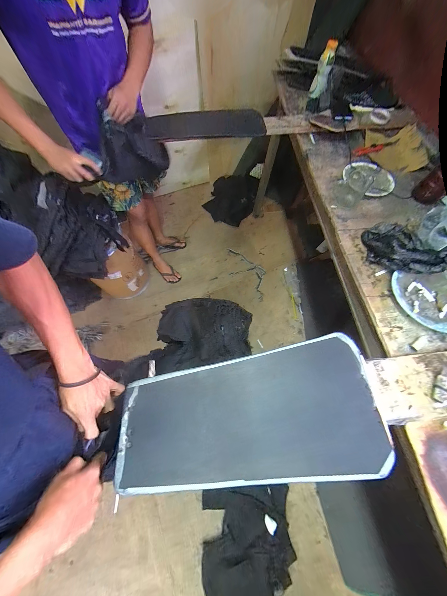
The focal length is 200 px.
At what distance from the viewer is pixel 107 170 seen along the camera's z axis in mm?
747

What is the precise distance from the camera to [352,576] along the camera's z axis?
0.801 meters

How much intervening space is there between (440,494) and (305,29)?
91.93 inches

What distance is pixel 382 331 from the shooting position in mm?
482

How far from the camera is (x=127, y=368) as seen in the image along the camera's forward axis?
49.7 centimetres

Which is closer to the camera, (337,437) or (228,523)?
(337,437)

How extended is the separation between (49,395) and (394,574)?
54.57 inches

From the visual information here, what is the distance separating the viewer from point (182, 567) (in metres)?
0.861

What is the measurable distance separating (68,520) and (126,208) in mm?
1086

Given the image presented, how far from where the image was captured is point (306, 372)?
0.422 metres

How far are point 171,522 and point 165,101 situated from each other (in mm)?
2201

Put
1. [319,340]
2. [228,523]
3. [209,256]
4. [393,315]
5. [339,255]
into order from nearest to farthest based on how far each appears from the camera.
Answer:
[319,340] → [393,315] → [339,255] → [228,523] → [209,256]

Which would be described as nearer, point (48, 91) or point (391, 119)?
point (48, 91)

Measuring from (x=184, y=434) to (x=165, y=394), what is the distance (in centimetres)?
8.3

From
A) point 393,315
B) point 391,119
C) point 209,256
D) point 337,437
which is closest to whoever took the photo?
point 337,437

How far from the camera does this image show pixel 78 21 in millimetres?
531

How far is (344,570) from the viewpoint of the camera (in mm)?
820

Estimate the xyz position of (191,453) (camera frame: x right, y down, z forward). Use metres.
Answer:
(-0.059, 0.286, 0.359)

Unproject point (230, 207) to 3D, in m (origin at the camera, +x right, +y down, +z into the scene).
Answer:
(0.060, -0.751, 1.614)

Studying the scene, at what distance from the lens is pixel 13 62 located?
62.5 centimetres

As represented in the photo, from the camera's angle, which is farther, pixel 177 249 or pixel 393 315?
pixel 177 249

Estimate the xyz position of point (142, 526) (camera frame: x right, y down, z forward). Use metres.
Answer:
(-0.379, 1.076, 0.920)

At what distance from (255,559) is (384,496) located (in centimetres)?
61.4
